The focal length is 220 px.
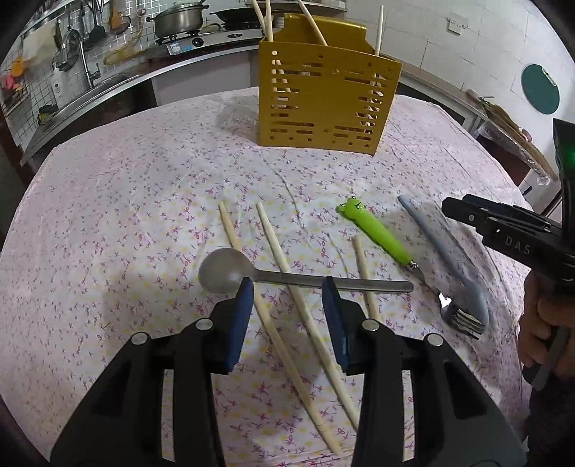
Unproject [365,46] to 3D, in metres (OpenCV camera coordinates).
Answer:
(0.102, -0.241, 0.203)

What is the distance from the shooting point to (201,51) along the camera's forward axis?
27.16 inches

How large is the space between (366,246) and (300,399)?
131 mm

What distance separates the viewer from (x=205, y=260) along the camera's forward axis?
160 mm

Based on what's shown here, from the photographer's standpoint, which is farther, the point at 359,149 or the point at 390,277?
the point at 359,149

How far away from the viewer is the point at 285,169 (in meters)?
0.231

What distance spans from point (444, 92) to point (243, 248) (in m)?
1.127

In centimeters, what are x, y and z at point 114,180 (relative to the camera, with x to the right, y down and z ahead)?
(-21.0, -5.9, 20.5)

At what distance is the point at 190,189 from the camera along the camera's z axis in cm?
20.3

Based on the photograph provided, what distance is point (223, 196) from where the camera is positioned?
7.87 inches

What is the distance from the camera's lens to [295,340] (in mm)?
134

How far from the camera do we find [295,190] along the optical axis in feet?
0.692

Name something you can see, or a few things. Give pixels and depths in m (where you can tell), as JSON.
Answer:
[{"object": "yellow slotted utensil holder", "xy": [323, 96], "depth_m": 0.206}, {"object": "pale blue spoon", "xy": [446, 251], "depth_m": 0.183}, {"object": "metal spoon", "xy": [230, 272], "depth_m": 0.153}, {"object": "green frog handle", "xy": [373, 230], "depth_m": 0.184}, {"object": "sink", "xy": [85, 97]}]

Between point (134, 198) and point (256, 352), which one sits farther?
point (134, 198)

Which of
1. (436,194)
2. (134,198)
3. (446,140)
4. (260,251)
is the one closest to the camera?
(260,251)

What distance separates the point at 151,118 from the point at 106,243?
0.262 m

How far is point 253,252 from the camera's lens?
6.70 inches

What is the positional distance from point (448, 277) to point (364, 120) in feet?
0.638
